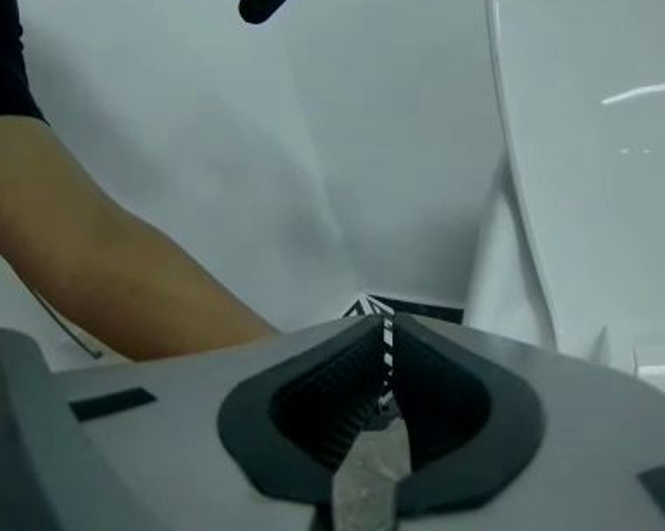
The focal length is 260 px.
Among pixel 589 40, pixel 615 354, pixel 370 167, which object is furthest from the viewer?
pixel 370 167

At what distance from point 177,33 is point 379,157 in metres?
0.49

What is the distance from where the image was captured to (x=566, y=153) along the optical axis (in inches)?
3.43

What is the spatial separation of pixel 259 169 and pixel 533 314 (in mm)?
577

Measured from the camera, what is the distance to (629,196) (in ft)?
0.26

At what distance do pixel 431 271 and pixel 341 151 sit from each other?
0.36 m

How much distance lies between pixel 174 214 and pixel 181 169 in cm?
8.6

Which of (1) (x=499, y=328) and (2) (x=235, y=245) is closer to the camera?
(1) (x=499, y=328)

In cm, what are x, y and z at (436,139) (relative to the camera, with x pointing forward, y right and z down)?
(42.0, 19.0, -23.0)

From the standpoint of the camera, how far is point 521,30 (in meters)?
0.07

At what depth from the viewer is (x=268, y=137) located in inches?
22.01

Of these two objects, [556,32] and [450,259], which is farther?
[450,259]

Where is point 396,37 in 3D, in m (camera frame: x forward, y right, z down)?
(0.344, 0.099, -0.405)

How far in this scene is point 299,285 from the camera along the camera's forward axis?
0.69 m

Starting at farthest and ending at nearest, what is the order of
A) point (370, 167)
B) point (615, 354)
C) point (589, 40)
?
point (370, 167), point (615, 354), point (589, 40)

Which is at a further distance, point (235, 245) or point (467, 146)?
point (235, 245)

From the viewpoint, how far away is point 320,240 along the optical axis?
70.5 centimetres

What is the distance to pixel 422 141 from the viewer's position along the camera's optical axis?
0.44 metres

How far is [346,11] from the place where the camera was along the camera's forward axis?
0.37 metres

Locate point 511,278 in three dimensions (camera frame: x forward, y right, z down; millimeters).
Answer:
(121, 93, 12)

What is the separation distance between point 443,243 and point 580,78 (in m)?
0.49

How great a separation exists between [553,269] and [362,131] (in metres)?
0.50

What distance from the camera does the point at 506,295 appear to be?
0.407 feet
